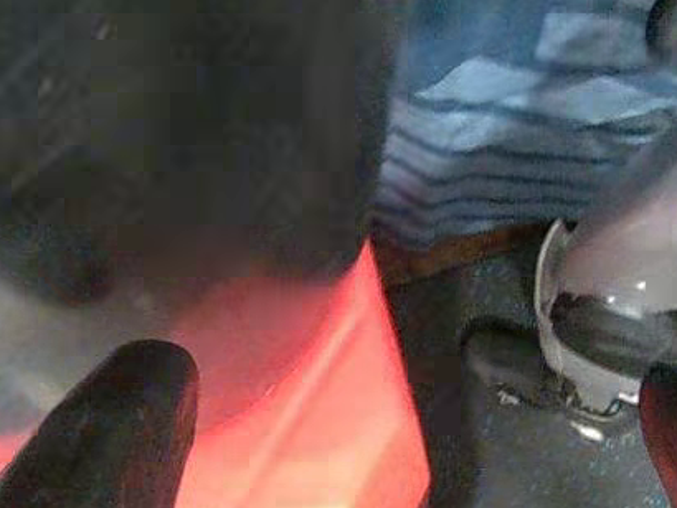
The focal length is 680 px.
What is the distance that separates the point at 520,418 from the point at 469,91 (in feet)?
1.168

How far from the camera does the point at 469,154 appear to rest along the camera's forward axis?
513 millimetres

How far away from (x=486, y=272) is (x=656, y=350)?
1.217ft

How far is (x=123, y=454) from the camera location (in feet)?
0.228

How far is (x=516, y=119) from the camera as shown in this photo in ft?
1.593

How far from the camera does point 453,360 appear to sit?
681 millimetres

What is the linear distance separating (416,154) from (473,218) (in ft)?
0.434

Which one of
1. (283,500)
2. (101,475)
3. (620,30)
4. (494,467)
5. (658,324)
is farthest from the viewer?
(494,467)

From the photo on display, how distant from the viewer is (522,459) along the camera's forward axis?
64.4cm

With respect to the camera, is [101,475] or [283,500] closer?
[101,475]

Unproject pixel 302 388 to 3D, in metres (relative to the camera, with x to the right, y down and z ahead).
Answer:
(-0.015, 0.056, 0.277)

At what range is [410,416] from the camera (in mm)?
285

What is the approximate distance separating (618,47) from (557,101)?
0.173 feet

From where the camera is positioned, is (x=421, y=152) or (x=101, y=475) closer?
(x=101, y=475)

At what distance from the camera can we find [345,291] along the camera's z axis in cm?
28.7

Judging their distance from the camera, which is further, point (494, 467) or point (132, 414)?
point (494, 467)

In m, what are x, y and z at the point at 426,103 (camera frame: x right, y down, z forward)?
(0.058, -0.099, 0.450)

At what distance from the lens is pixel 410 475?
28.4 cm

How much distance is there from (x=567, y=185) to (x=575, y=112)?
10.6 cm

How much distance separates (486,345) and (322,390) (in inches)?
17.13

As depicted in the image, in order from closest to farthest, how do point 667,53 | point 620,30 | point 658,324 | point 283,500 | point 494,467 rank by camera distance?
point 667,53, point 283,500, point 658,324, point 620,30, point 494,467

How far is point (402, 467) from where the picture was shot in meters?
0.279

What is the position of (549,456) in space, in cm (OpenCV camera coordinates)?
(20.7, 19.9, 64.6)
